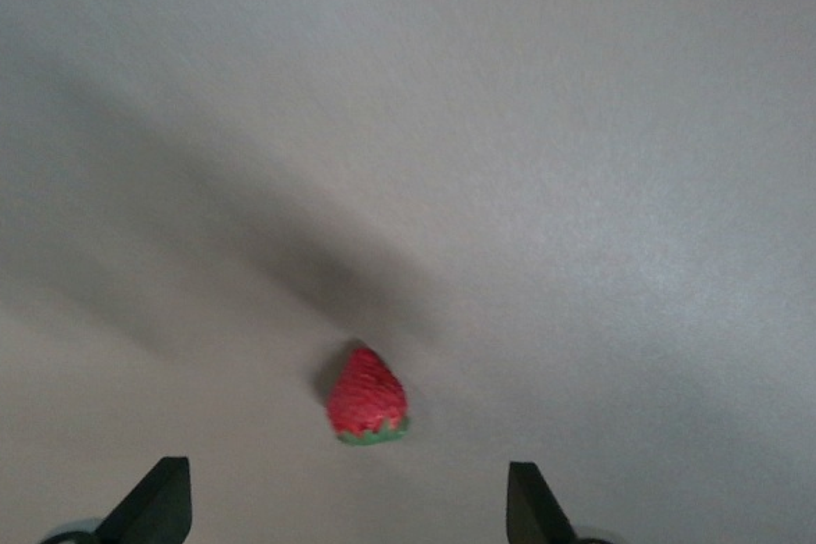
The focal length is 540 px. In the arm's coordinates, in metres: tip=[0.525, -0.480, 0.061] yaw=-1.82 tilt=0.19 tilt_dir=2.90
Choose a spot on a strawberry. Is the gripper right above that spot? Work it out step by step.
Strawberry: pixel (369, 401)
Going straight down, the gripper lands at: (355, 430)
Gap right in the image: about 0.005 m
Gap up in the image: about 0.010 m
Image right, in the arm's axes = (cos(yaw), sin(yaw)) = (cos(-1.82), sin(-1.82)) = (-0.247, -0.969)
Image up, in the arm's axes = (-sin(yaw), cos(yaw)) = (0.969, -0.247)
Move = gap right * image right + gap up * image up = 0.005 * (-0.247, -0.969) + 0.010 * (0.969, -0.247) = (0.008, -0.007) m
Target = tip + move = (0.525, -0.480) + (0.008, -0.007) = (0.533, -0.487) m
Distance to move = sqrt(0.008^2 + (-0.007)^2) = 0.011 m
Lined up (within 0.02 m)? 0.011 < 0.02, so yes
